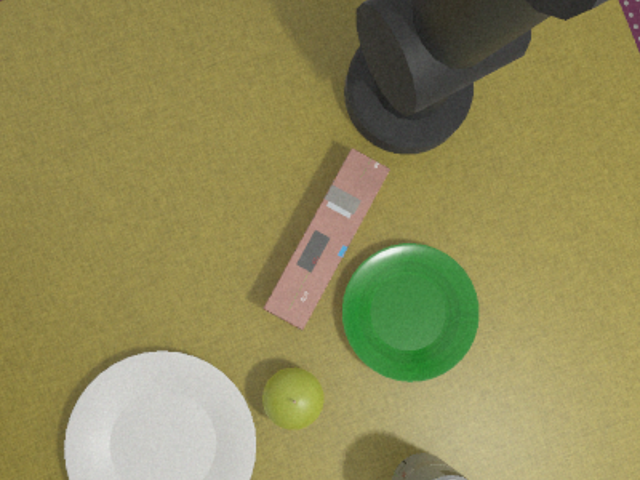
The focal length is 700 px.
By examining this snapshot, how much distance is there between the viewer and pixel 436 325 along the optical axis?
0.740 metres

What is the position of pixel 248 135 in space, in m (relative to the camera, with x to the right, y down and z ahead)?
(-0.076, -0.111, 0.757)

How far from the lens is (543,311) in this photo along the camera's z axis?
29.71 inches

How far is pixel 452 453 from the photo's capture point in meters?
0.728

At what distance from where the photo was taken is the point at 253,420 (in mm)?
718

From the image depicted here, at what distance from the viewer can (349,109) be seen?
0.749 m

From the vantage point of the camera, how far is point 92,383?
0.694 m

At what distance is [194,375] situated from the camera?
27.82 inches

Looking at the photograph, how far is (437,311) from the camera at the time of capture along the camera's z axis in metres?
0.742

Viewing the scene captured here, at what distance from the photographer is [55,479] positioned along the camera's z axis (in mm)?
696
